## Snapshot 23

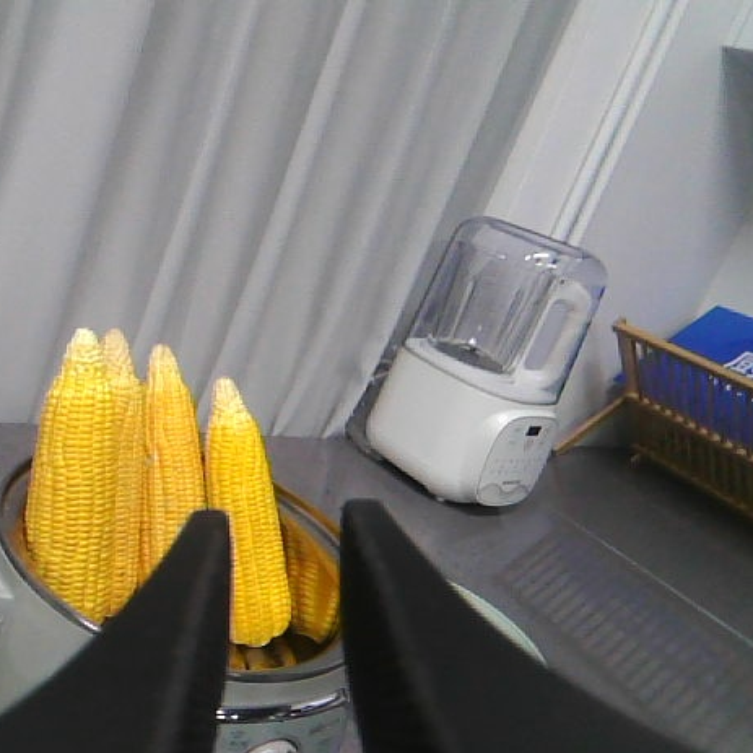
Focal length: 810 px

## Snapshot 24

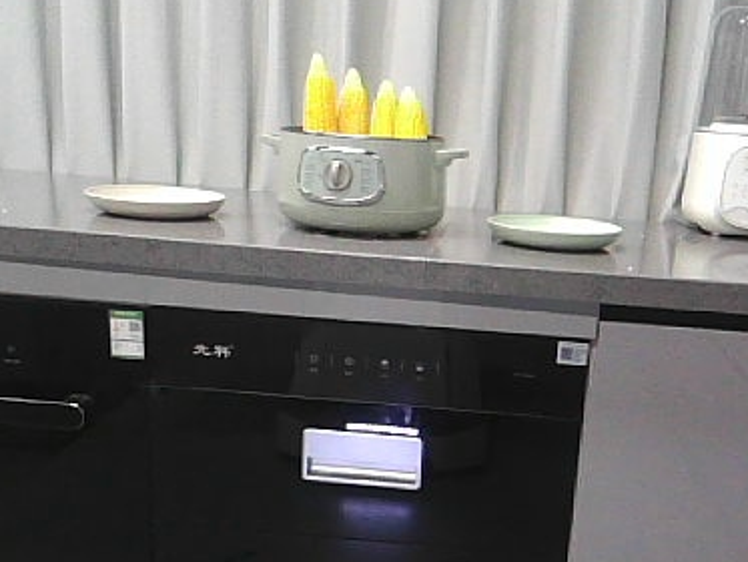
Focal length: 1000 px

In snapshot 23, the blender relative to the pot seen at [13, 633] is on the right.
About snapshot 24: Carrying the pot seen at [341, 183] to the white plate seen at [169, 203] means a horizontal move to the left in the frame.
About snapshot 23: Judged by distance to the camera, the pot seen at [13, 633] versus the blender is closer.
